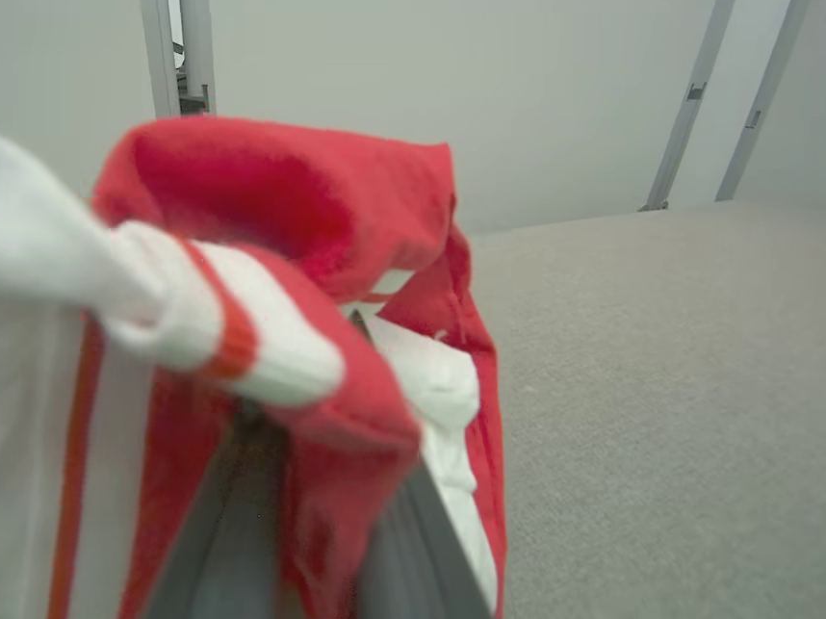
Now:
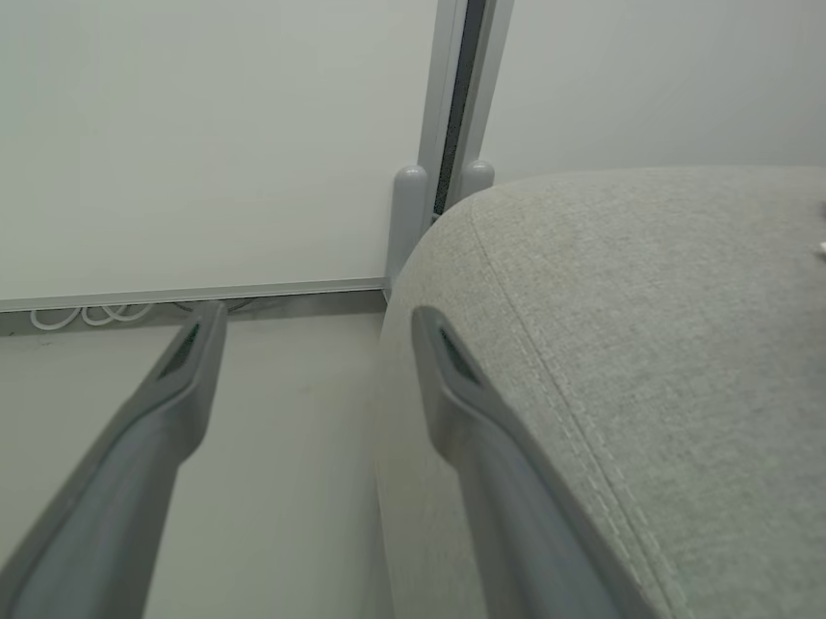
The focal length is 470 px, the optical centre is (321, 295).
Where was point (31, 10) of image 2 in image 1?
out of view
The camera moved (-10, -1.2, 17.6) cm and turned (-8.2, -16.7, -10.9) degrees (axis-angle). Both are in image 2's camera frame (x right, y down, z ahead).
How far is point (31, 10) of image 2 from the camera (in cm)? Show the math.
Match in image 1: out of view, so can't triangulate
Depth ≈ 41.5 cm
